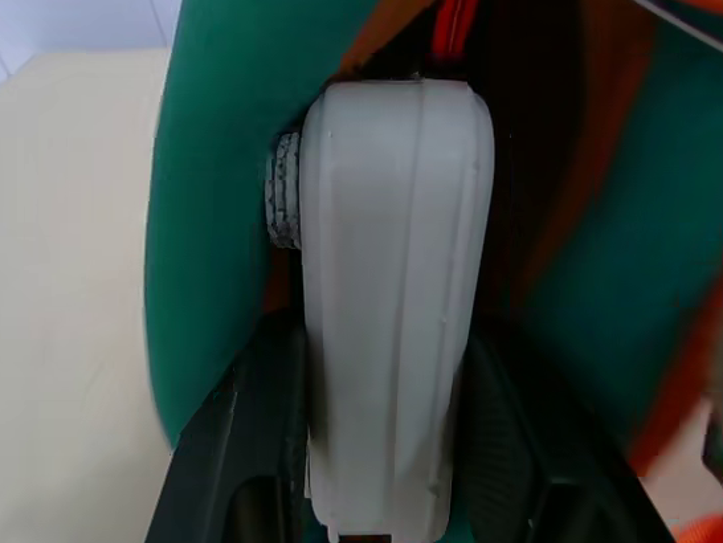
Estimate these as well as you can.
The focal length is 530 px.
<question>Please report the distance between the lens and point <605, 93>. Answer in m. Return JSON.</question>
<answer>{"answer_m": 0.069}</answer>
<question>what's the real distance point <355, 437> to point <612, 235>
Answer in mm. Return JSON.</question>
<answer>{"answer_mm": 48}</answer>
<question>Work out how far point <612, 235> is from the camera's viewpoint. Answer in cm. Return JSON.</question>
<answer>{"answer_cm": 7.1}</answer>
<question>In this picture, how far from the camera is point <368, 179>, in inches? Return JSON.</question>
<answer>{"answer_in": 2.7}</answer>
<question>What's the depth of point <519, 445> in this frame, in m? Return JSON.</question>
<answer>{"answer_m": 0.064}</answer>
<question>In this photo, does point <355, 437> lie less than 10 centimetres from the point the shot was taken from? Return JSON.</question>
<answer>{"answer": true}</answer>
